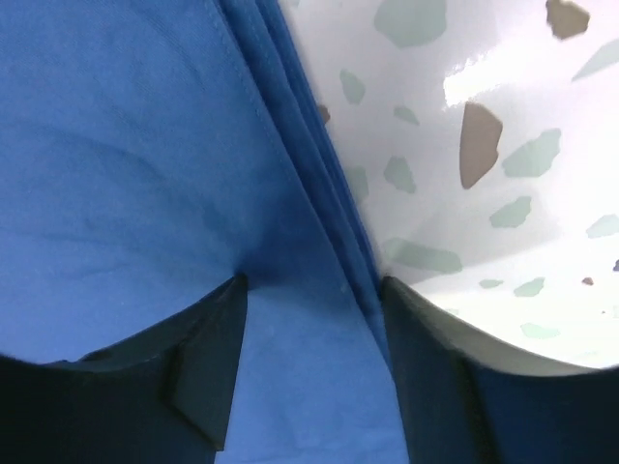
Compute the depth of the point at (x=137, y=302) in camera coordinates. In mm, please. I'd estimate 157 millimeters.
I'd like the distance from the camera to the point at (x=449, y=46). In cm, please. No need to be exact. That's 10 centimeters.
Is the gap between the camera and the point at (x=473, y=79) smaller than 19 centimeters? Yes.
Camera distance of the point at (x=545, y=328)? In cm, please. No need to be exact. The camera is 16 centimeters from the point at (x=545, y=328).
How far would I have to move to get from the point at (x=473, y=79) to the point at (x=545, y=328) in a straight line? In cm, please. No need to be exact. They're about 12 centimeters apart.
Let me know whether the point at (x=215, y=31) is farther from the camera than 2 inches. Yes.
